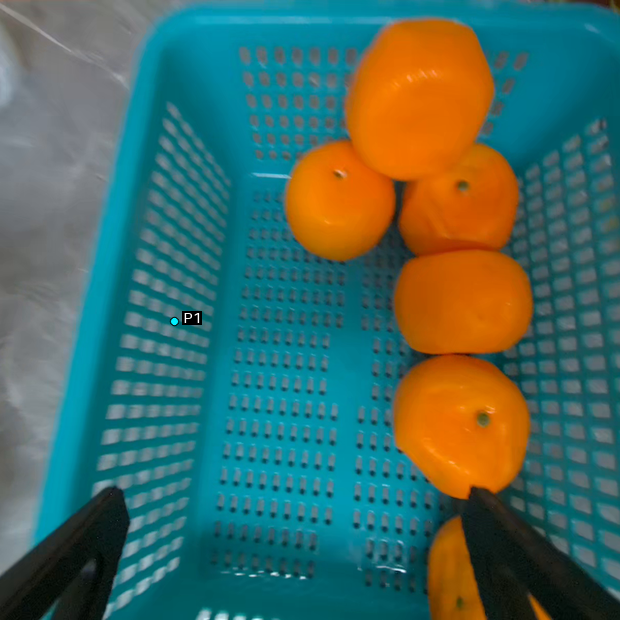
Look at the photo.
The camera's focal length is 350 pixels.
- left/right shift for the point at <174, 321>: 7.3 centimeters to the left
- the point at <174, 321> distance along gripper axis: 12.1 centimeters
